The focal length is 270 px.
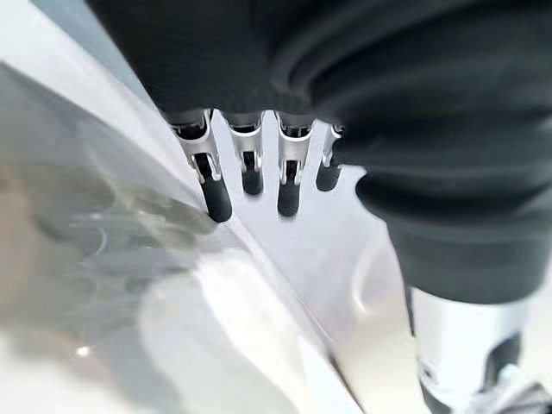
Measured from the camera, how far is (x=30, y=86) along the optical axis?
0.249ft

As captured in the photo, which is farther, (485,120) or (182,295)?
(182,295)

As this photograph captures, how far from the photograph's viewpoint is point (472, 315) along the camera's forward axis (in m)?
0.07

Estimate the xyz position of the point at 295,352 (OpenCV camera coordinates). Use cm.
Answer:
(0.8, 7.2, 15.1)

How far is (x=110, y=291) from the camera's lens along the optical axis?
0.07 meters

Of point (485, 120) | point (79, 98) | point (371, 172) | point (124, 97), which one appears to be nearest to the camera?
point (485, 120)

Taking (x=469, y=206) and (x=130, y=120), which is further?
(x=130, y=120)

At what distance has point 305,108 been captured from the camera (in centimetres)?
5.7

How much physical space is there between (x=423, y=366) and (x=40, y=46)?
0.20m

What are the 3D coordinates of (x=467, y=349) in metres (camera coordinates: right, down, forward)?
(0.055, 0.038, 0.080)

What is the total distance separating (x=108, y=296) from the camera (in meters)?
0.07

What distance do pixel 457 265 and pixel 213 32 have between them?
69mm

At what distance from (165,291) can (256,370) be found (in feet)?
0.12

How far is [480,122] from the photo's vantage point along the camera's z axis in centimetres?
4.1

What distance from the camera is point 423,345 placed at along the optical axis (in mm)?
88

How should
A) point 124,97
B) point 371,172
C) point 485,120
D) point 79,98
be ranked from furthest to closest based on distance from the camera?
point 124,97 > point 79,98 > point 371,172 > point 485,120

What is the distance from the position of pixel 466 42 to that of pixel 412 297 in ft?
0.23

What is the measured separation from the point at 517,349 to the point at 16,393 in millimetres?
112

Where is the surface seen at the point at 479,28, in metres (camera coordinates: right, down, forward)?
(0.025, -0.024, 0.033)

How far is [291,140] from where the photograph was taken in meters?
0.11

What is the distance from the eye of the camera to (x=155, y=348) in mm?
69

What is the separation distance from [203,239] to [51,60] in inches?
4.12

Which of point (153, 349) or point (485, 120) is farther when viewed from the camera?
point (153, 349)
